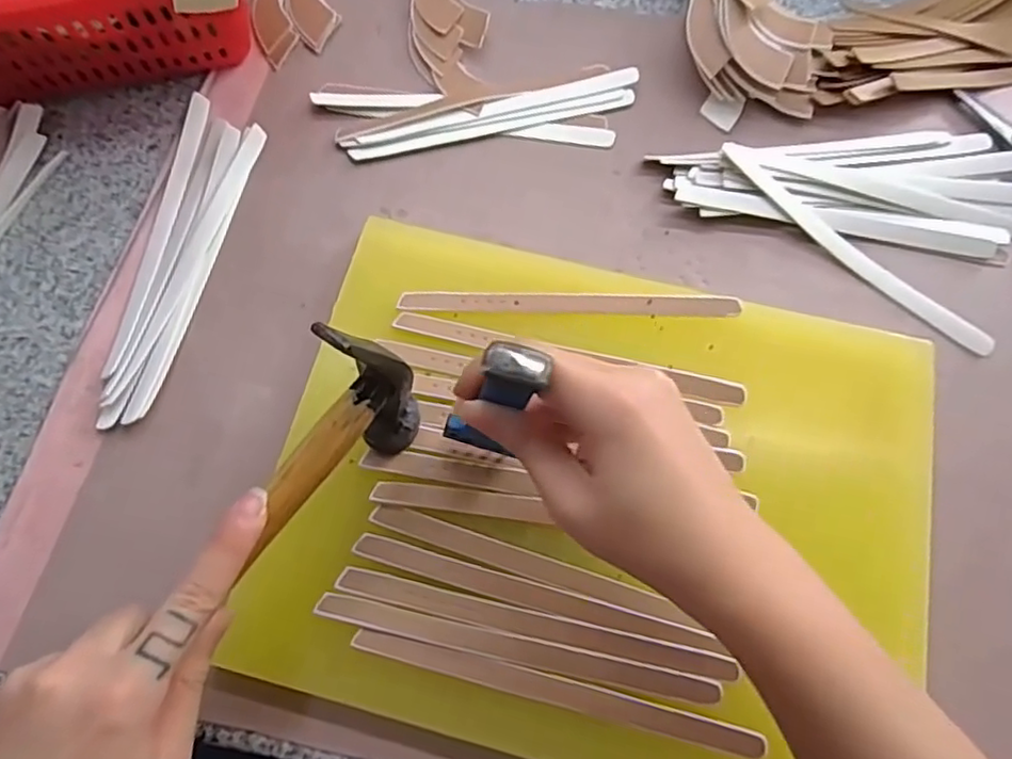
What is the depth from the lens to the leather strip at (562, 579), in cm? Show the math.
Edge pixels: (370, 517), (712, 636)
Actual size across the line of sight ≈ 18.5 cm
Apparent size = √((712 − 370)² + (636 − 517)²) = 362 px
Focal length ≈ 670 px
Depth = focal length × actual size ÷ apparent size = 670 × 18.5 ÷ 362 = 34.2 cm
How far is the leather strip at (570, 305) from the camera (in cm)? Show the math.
Edge pixels: (396, 303), (741, 305)
Actual size across the line of sight ≈ 20.7 cm
Apparent size = √((741 − 396)² + (305 − 303)²) = 345 px
Depth = focal length × actual size ÷ apparent size = 670 × 20.7 ÷ 345 = 40.2 cm
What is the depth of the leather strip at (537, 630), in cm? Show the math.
Edge pixels: (338, 577), (739, 674)
Actual size across the line of sight ≈ 20.6 cm
Apparent size = √((739 − 338)² + (674 − 577)²) = 413 px
Depth = focal length × actual size ÷ apparent size = 670 × 20.6 ÷ 413 = 33.4 cm
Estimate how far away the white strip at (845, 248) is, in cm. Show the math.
Edge pixels: (721, 149), (988, 356)
Actual size across the line of sight ≈ 21.2 cm
Apparent size = √((988 − 721)² + (356 − 149)²) = 338 px
Depth = focal length × actual size ÷ apparent size = 670 × 21.2 ÷ 338 = 42.0 cm
